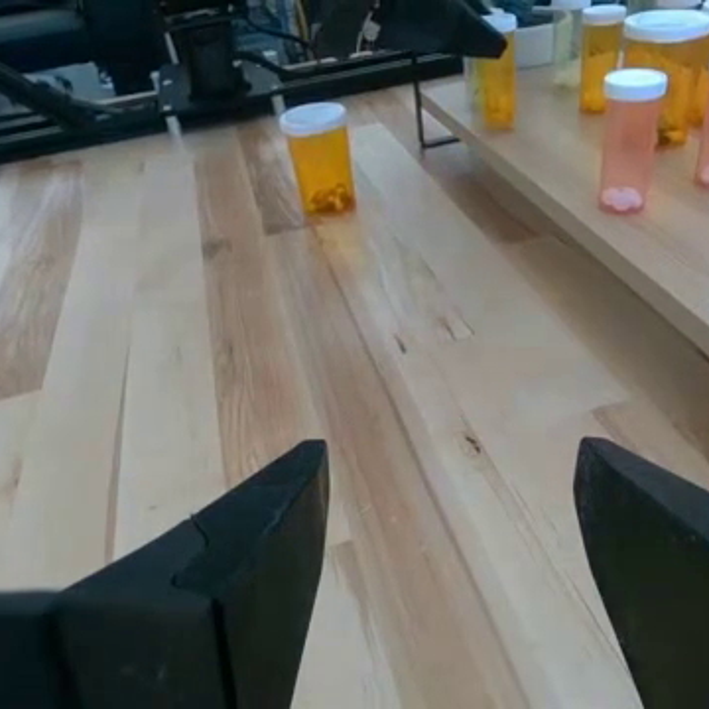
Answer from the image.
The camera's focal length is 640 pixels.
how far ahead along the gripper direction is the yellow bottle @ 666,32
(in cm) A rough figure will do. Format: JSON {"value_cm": 27}
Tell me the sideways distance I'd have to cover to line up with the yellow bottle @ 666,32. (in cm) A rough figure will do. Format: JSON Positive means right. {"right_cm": 13}
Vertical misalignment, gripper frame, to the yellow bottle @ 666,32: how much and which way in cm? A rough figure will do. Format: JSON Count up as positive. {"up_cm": 10}
